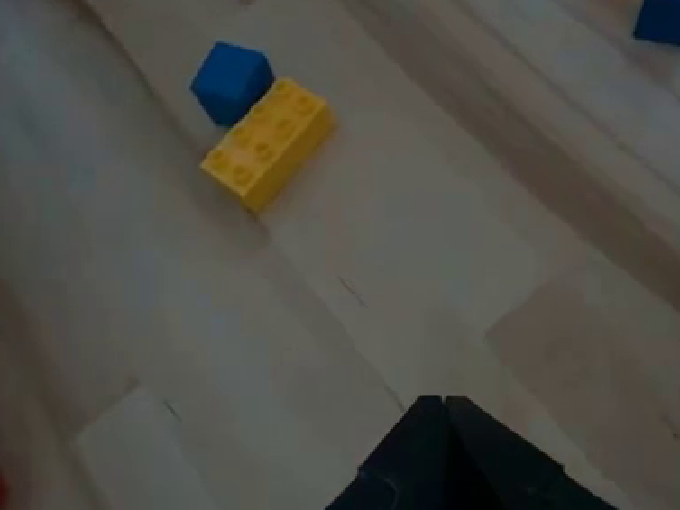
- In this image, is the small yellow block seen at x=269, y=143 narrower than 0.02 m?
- nope
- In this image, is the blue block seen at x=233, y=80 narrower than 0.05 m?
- yep
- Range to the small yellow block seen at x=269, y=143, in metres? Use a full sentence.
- Measured from the camera, the small yellow block seen at x=269, y=143 is 0.285 m away.
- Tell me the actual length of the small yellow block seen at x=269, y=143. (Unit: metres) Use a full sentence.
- A ruler laid along the small yellow block seen at x=269, y=143 would read about 0.063 m.
